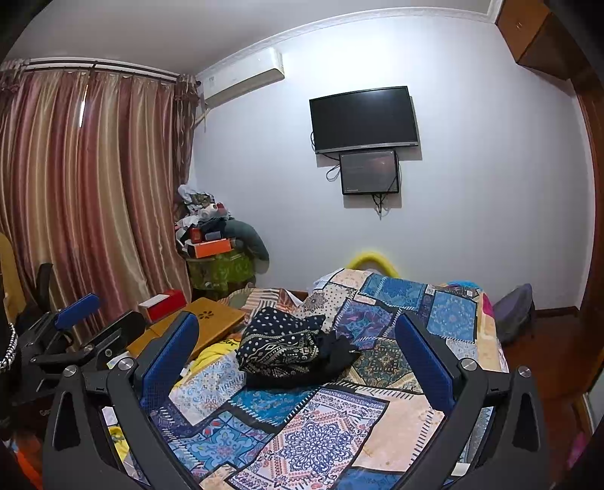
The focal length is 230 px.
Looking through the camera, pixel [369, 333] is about 63 cm away.
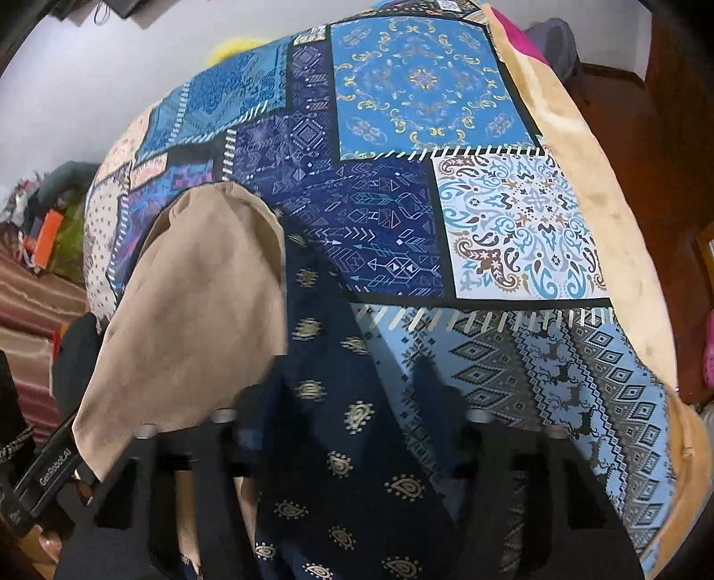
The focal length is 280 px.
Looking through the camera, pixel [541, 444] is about 6 cm away.
